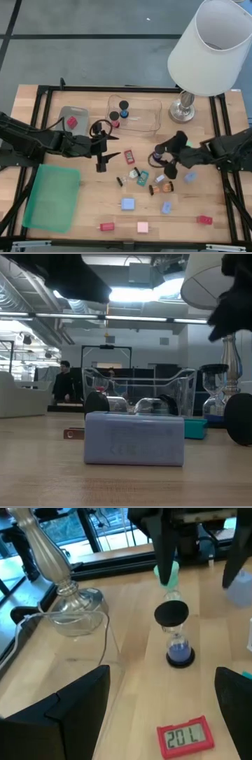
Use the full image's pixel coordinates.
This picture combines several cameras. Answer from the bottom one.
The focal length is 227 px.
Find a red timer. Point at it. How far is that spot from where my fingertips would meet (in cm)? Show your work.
Where the fingertips would meet: at (161, 676), depth ≈ 11.0 cm
Red timer: at (184, 735), depth ≈ 27.3 cm
Forward = object depth − fingertip depth = 27.3 − 11.0 = 16.3 cm
Right of the fingertips ≈ 4.3 cm
Down from the fingertips ≈ 10.1 cm
Distance = √(forward² + right² + down²) = √(16.3² + 4.3² + 10.1²) = 19.7 cm
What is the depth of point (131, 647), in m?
0.417
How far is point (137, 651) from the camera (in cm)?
40.6
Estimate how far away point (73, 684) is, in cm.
8.3
